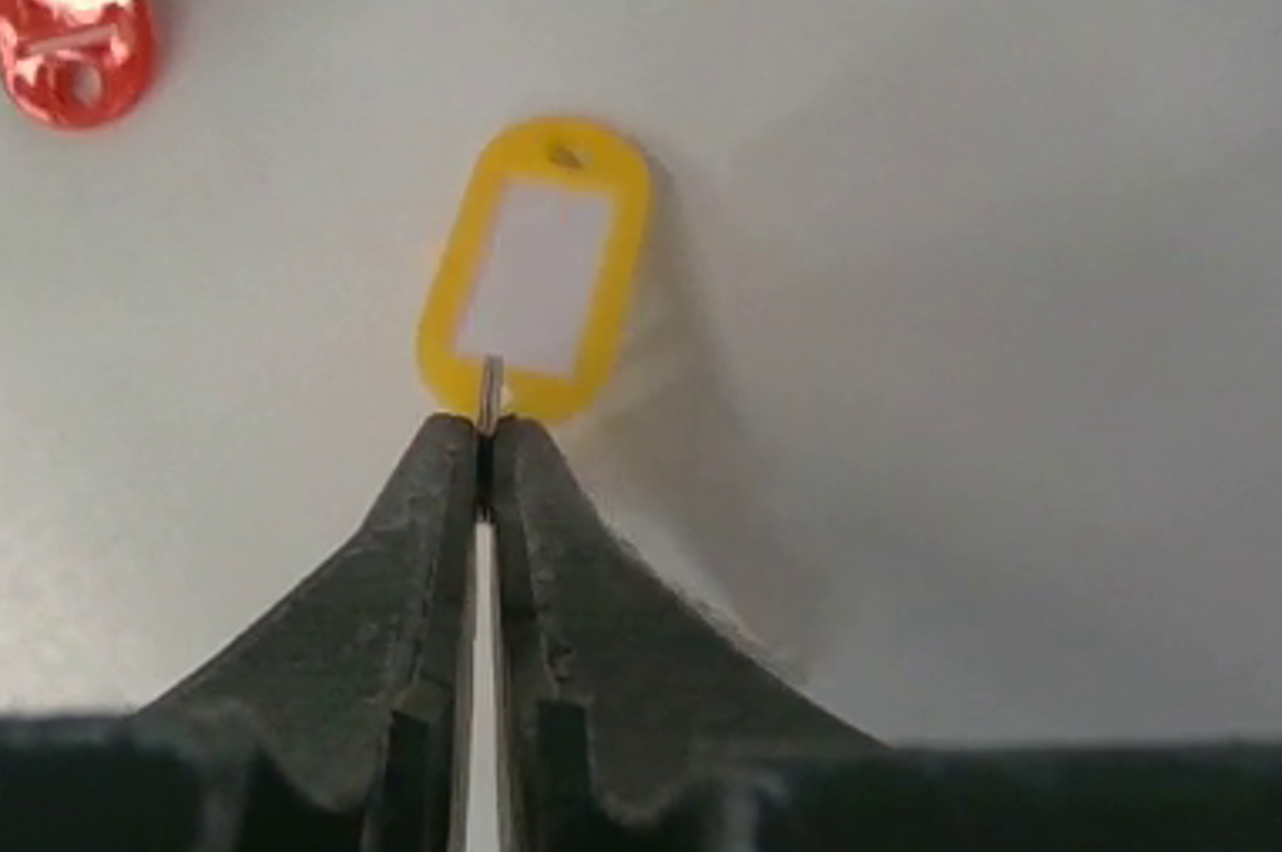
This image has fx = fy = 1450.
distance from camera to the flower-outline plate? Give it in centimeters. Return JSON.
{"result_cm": null}
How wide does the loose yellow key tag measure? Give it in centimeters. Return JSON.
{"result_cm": 2.4}
